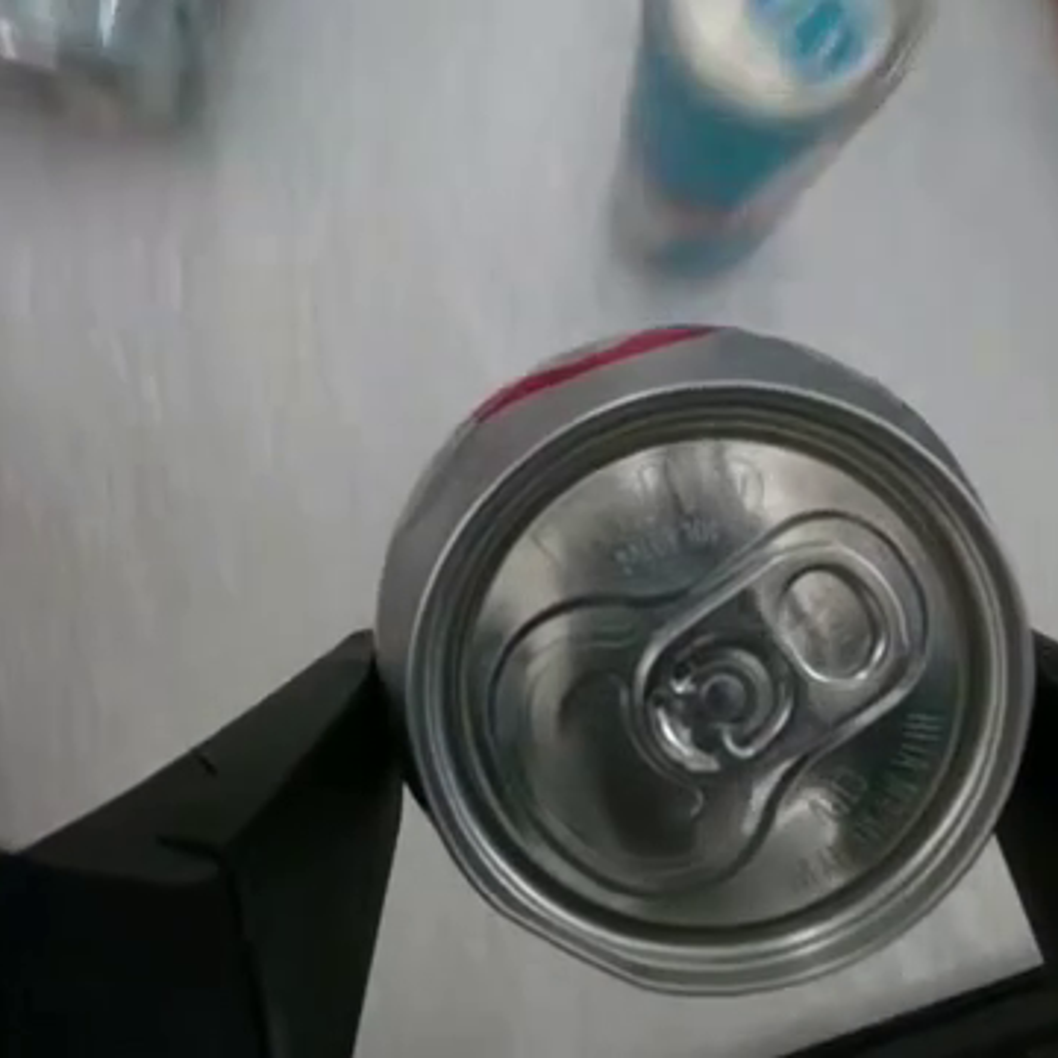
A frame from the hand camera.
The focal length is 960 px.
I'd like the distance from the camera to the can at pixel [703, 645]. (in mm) About 86 millimeters
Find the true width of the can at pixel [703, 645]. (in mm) About 56 millimeters
